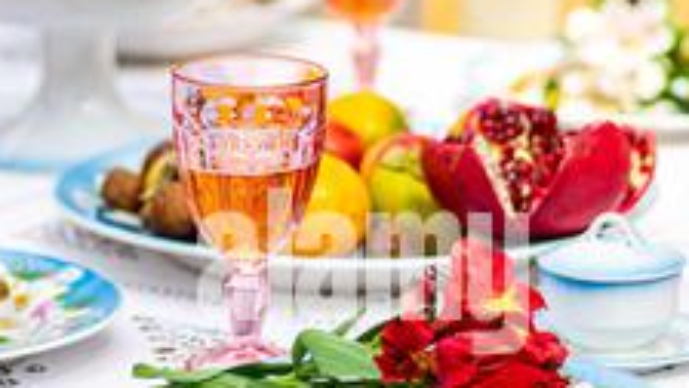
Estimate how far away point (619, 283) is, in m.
1.430
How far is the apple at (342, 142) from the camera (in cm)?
163.4
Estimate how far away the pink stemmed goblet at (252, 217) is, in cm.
141.0
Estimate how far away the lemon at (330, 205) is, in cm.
154.5
